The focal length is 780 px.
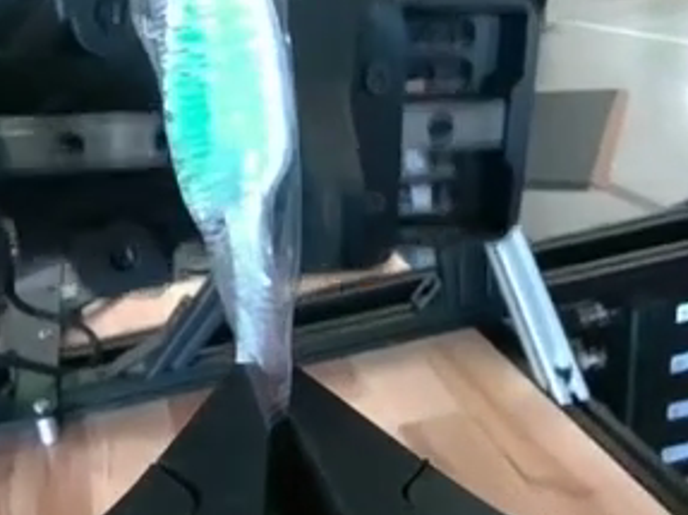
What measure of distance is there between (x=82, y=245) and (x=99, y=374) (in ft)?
1.267

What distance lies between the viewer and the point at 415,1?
0.172 m

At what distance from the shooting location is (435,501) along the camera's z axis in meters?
0.070

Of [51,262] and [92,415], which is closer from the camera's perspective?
[51,262]

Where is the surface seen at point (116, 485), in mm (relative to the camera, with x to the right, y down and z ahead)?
(-137, 138, 449)

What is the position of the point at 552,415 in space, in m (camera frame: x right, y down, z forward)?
(0.119, 0.093, 0.483)

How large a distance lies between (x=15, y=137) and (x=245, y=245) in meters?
0.077

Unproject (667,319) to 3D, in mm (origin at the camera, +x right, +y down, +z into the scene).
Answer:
(229, 46, 616)

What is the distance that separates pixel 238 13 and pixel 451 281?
1.576 ft

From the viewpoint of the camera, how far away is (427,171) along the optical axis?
18.8 cm

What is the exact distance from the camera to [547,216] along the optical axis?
107.52 inches

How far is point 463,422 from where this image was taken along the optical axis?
484 millimetres

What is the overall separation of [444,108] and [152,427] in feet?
1.252

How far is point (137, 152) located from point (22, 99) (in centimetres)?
2.6

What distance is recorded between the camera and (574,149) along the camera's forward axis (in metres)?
3.298

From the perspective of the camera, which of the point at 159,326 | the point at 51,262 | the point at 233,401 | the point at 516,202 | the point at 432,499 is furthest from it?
the point at 159,326

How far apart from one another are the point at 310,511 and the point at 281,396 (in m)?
0.017

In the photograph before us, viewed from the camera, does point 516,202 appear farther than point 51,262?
Yes

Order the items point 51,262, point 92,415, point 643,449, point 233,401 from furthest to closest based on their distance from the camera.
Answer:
point 92,415 → point 643,449 → point 51,262 → point 233,401

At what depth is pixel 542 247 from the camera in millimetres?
645

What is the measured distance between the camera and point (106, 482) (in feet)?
1.482

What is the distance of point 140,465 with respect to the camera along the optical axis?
0.465 meters
